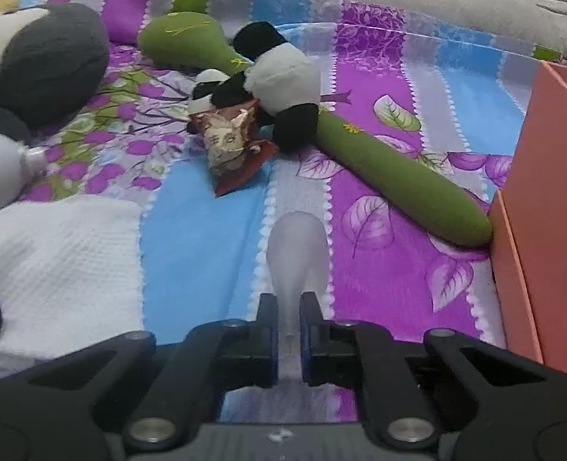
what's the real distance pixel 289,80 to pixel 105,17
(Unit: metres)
Somewhere around 0.370 metres.
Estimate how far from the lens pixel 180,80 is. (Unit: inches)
16.2 inches, roughly.
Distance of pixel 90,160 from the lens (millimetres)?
Roughly 312 millimetres from the viewpoint.
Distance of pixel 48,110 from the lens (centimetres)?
Close to 33.1 centimetres.
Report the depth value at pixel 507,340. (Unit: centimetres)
Estimated at 19.4 centimetres.
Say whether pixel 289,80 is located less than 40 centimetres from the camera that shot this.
Yep.
